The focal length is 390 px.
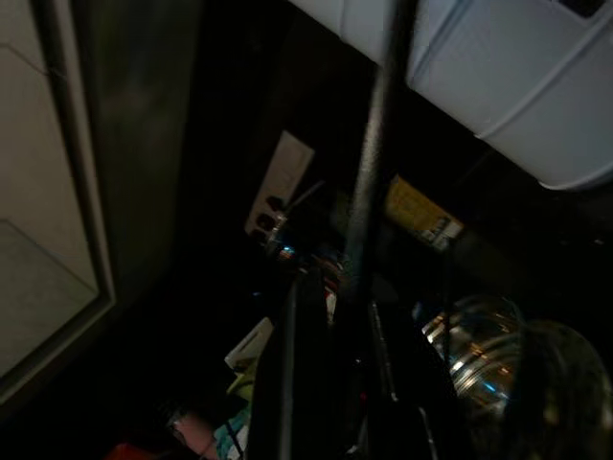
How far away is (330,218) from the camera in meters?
0.654

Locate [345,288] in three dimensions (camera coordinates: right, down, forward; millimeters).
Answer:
(9, 15, 87)

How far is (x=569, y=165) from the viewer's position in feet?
1.128

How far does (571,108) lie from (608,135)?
37 mm

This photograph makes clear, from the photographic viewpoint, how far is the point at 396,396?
66 mm

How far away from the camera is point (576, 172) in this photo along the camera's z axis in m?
0.345

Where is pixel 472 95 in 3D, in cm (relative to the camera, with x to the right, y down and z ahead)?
(15.4, -11.8, 35.4)

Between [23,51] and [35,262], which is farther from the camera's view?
[35,262]

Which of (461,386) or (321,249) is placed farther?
(321,249)

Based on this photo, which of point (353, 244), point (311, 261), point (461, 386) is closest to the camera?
point (353, 244)

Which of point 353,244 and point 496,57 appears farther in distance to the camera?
point 496,57

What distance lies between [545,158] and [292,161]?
1.672 ft

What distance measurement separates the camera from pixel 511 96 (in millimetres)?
335

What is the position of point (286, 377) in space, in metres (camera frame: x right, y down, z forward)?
(-0.003, 0.027, 0.068)

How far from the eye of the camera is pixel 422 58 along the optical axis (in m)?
0.358

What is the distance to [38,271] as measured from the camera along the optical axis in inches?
33.33

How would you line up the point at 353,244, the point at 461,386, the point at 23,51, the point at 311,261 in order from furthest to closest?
the point at 311,261, the point at 23,51, the point at 461,386, the point at 353,244

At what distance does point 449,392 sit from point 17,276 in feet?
3.261

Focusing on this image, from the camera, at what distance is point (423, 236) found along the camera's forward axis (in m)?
0.660

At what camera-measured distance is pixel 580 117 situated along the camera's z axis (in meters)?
0.320

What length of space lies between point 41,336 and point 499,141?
3.051 feet

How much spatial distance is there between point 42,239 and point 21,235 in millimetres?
80

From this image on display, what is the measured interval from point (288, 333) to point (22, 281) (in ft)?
3.172
